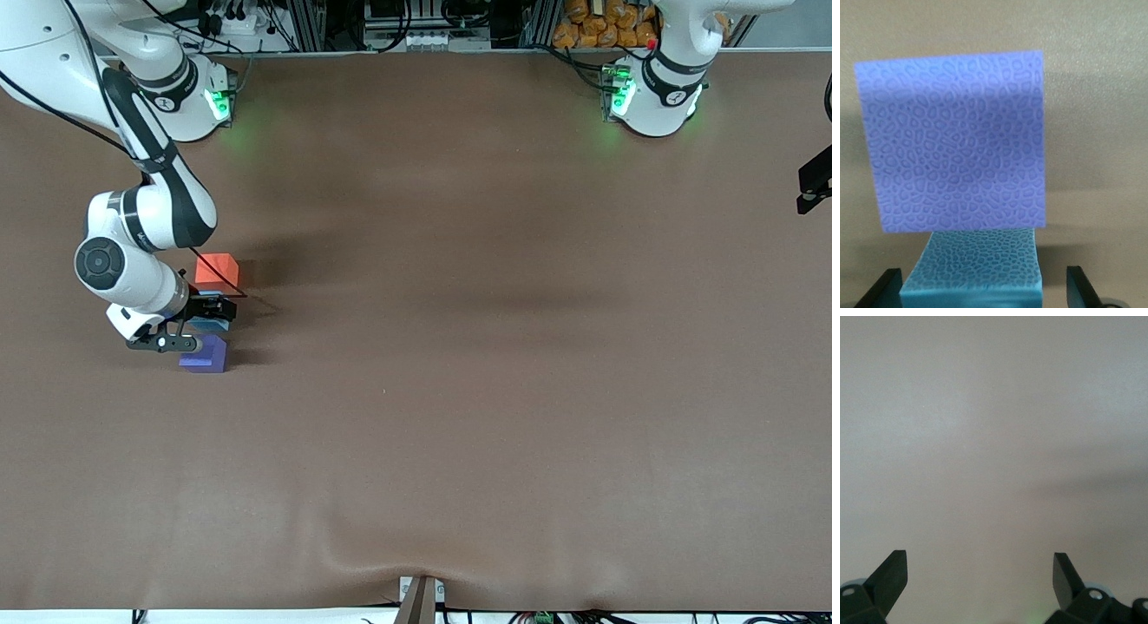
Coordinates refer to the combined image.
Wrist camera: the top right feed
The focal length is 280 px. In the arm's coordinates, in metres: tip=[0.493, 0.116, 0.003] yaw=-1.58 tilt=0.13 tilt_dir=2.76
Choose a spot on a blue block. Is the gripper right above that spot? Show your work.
Blue block: pixel (973, 290)
Spot straight below the gripper: (985, 276)
Error right in the image ≈ 0.002 m
Error up in the image ≈ 0.026 m (measured parallel to the ground, though from here the point appears below the landing spot)
Image right, in the arm's axes = (cos(yaw), sin(yaw)) = (cos(-1.58), sin(-1.58)) = (-0.009, -1.000)
Image up, in the arm's axes = (-sin(yaw), cos(yaw)) = (1.000, -0.009)
Move = error right * image right + error up * image up = 0.002 * (-0.009, -1.000) + 0.026 * (1.000, -0.009) = (0.026, -0.002) m
Goal = tip + move = (0.493, 0.116) + (0.026, -0.002) = (0.519, 0.114) m
Distance to move = sqrt(0.026^2 + (-0.002)^2) = 0.026 m
Lined up (within 0.02 m)? 0.026 >= 0.02, so no
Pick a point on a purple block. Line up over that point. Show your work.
Purple block: pixel (951, 144)
Spot straight below the gripper: (985, 276)
Error right in the image ≈ -0.004 m
Error up in the image ≈ 0.084 m
Image right, in the arm's axes = (cos(yaw), sin(yaw)) = (cos(-1.58), sin(-1.58)) = (-0.009, -1.000)
Image up, in the arm's axes = (-sin(yaw), cos(yaw)) = (1.000, -0.009)
Move = error right * image right + error up * image up = -0.004 * (-0.009, -1.000) + 0.084 * (1.000, -0.009) = (0.084, 0.003) m
Goal = tip + move = (0.493, 0.116) + (0.084, 0.003) = (0.577, 0.119) m
Distance to move = sqrt(0.084^2 + 0.003^2) = 0.084 m
Lined up to begin with (within 0.02 m)? 0.084 >= 0.02, so no
